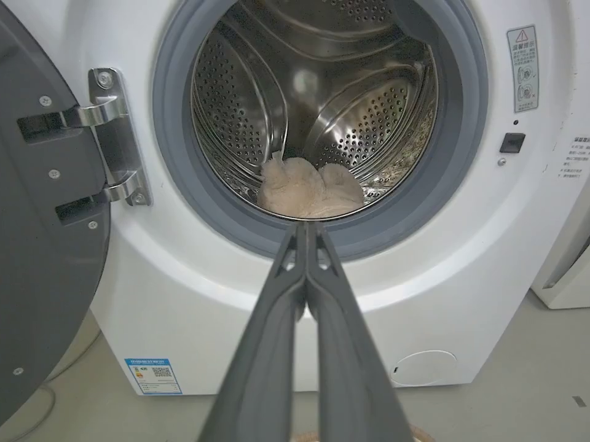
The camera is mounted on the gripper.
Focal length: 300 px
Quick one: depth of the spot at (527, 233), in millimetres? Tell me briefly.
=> The spot at (527, 233) sits 351 millimetres from the camera.
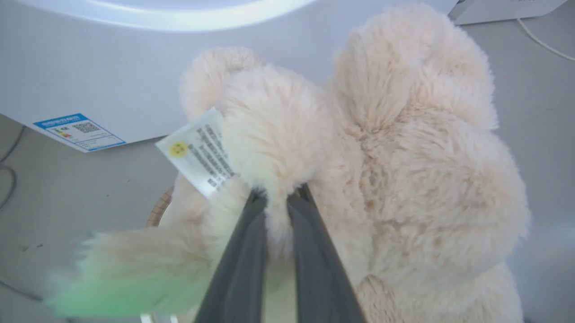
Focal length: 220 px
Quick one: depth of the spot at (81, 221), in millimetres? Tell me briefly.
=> The spot at (81, 221) sits 381 millimetres from the camera.
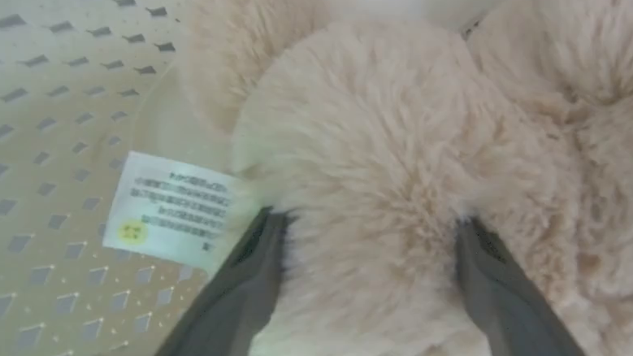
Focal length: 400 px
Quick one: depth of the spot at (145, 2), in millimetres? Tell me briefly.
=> The spot at (145, 2) sits 127 millimetres from the camera.
